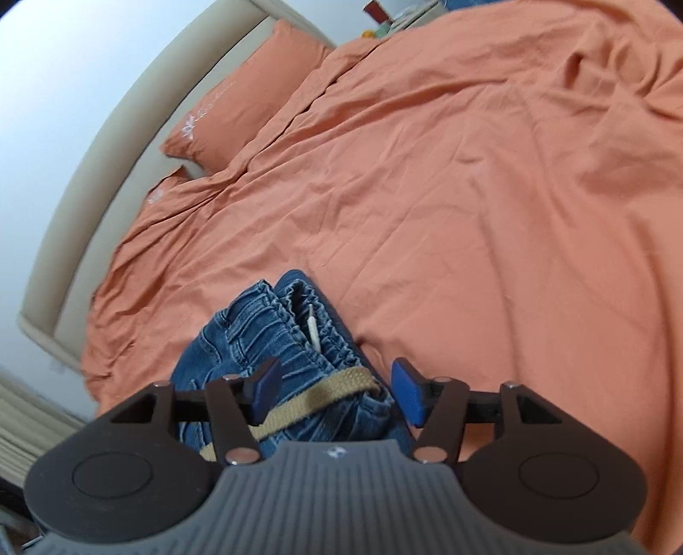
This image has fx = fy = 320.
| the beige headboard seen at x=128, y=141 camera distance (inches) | 37.7 |
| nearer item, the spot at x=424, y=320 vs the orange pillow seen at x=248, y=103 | spot at x=424, y=320 |
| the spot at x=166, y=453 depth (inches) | 2.0 |
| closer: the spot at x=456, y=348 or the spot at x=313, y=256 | spot at x=456, y=348 |
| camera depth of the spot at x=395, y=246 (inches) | 9.5 |
